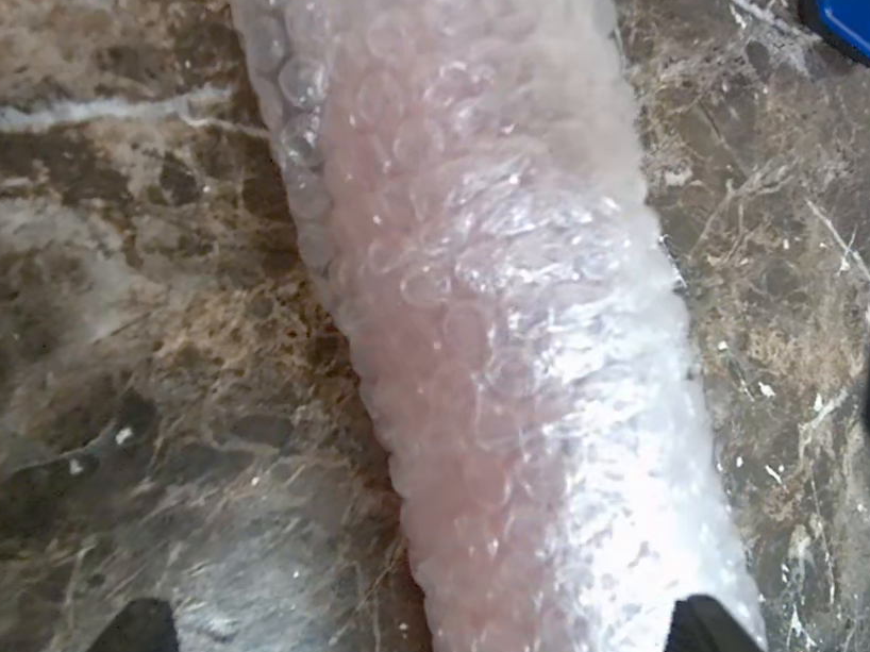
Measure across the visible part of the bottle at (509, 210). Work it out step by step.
Actual size: about 6.7 cm
Opposite edges: (308, 267), (642, 173)
Size in the image = sqrt((642 - 308)^2 + (267 - 173)^2) = 347 px
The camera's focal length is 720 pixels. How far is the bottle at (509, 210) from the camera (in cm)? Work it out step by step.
Distance from the camera = focal length * actual size / size in the image = 720 * 6.7 / 347 = 13.9 cm
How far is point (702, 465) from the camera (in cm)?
13.8
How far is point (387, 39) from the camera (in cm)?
12.8
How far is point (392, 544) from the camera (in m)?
0.161
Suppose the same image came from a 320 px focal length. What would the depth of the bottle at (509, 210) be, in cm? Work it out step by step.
Distance from the camera = focal length * actual size / size in the image = 320 * 6.7 / 347 = 6.2 cm
